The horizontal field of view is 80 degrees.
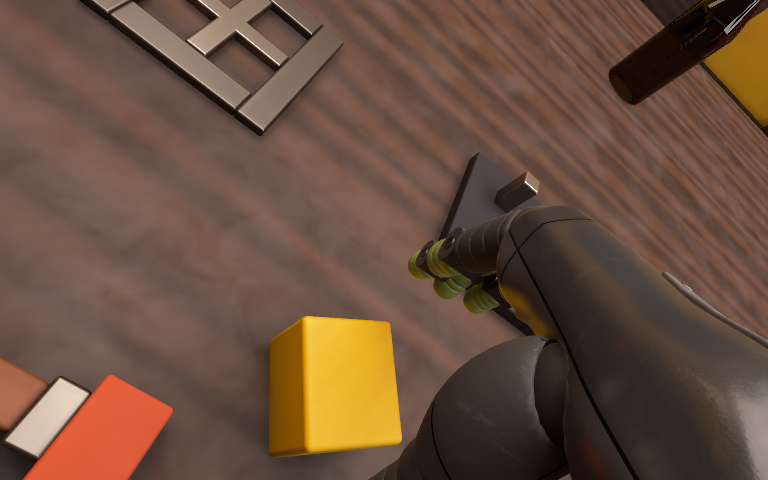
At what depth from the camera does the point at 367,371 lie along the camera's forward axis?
0.732 ft

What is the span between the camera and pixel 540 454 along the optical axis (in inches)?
3.55

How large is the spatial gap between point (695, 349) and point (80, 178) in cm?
26.8

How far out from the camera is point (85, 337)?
211mm

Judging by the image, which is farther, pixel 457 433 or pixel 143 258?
pixel 143 258

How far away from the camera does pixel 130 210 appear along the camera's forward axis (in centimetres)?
24.4

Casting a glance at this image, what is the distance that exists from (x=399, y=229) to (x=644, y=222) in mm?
376

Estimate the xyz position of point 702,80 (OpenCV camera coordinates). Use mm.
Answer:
(679, -340, 981)

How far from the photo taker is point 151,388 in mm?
216

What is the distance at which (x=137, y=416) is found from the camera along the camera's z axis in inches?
7.16

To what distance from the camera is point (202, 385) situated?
22.8cm

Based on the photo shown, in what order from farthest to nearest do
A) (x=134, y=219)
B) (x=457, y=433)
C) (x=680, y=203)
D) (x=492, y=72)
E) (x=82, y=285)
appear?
(x=680, y=203) → (x=492, y=72) → (x=134, y=219) → (x=82, y=285) → (x=457, y=433)

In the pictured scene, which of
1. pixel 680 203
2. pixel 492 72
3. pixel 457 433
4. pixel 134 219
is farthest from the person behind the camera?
pixel 680 203

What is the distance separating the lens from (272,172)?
0.302 m

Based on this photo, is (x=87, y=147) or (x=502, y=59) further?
(x=502, y=59)

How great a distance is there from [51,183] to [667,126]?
82.5cm

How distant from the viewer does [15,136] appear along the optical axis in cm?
22.9

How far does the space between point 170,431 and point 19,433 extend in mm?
60

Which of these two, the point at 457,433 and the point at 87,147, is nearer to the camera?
the point at 457,433

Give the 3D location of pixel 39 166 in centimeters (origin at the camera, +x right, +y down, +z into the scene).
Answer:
(-17.2, -3.7, 23.0)

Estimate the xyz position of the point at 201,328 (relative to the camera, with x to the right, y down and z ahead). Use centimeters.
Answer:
(-9.5, 4.6, 23.9)

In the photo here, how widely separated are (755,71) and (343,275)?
4.423 metres

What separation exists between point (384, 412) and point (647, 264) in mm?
150
